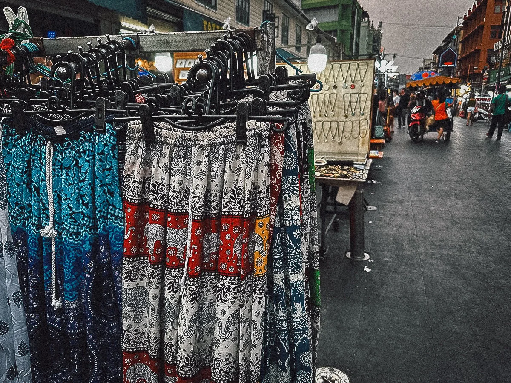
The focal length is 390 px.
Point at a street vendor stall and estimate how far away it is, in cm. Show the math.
Location: (343, 141)
Opposite edges: (342, 61), (346, 255)
Span in the image = √((346 − 342)² + (255 − 61)²) = 194 px
Actual span ≈ 149.8 cm
Distance = focal length × actual span ÷ span in the image = 390 × 149.8 ÷ 194 = 301.1 cm
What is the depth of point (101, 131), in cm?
99.1
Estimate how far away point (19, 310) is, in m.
1.08
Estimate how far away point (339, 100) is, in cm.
303.1
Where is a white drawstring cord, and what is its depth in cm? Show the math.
Location: (50, 228)
Opposite edges: (47, 142), (55, 309)
Span in the image = √((55 − 47)² + (309 − 142)²) = 167 px
Actual span ≈ 43.7 cm
Distance = focal length × actual span ÷ span in the image = 390 × 43.7 ÷ 167 = 102.1 cm
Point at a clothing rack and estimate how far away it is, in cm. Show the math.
Location: (169, 43)
Opposite edges: (0, 53), (274, 43)
Span in the image = √((274 − 0)² + (53 − 43)²) = 274 px
Actual span ≈ 82.5 cm
Distance = focal length × actual span ÷ span in the image = 390 × 82.5 ÷ 274 = 117.4 cm
